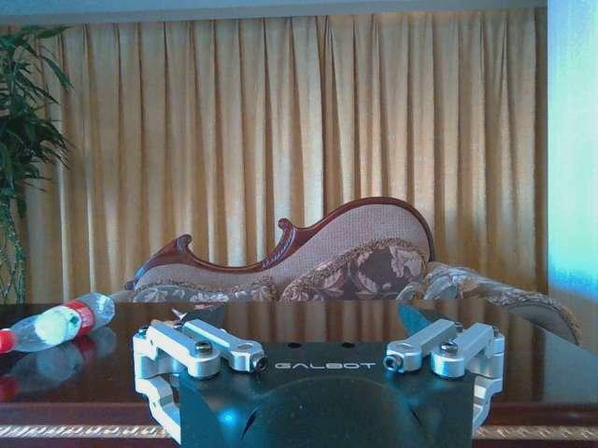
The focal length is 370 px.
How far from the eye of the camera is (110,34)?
2.540 m

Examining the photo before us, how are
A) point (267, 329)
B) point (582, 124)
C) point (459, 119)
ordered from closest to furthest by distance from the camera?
point (267, 329) → point (582, 124) → point (459, 119)

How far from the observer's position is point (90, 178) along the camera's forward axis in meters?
2.582

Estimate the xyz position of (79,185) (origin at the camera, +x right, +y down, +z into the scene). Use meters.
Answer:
(-1.531, -0.288, 2.582)

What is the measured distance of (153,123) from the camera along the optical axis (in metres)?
2.558

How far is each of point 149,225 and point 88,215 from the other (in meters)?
0.446

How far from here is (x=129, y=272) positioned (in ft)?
8.570

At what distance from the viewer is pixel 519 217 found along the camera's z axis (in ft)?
8.329

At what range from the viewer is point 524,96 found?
2.513 metres

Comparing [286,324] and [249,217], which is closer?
[286,324]

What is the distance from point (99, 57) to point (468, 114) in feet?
8.582

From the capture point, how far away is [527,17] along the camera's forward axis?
2.506 meters

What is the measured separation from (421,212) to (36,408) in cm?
245.7

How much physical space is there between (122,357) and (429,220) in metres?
2.359

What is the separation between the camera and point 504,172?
254.3 cm

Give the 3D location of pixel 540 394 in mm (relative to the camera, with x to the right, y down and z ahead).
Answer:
(286, 197, 421)

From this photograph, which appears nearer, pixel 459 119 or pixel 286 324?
pixel 286 324

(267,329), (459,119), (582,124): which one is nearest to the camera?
(267,329)

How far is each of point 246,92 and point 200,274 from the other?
4.344 ft

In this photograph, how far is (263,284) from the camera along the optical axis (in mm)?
1845

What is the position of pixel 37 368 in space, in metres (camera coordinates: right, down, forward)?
(-0.364, 0.202, 0.512)

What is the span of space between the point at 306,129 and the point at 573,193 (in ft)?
5.233
